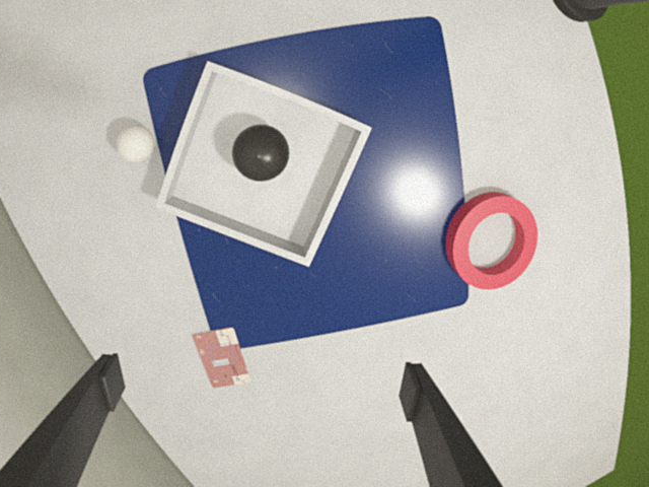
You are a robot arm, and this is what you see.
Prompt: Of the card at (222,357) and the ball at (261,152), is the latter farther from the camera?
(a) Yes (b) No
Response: b

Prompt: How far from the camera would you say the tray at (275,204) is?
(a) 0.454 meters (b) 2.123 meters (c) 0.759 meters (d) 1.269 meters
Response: a

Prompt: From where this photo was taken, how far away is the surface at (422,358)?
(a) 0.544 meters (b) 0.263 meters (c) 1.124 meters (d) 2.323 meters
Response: a

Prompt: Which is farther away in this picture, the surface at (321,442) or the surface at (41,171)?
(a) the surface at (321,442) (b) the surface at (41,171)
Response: a

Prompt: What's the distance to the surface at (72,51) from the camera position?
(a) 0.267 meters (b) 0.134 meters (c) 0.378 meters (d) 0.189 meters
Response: c

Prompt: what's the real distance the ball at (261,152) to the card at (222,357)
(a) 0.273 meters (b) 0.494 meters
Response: a

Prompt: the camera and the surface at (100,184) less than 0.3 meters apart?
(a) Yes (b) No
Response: b

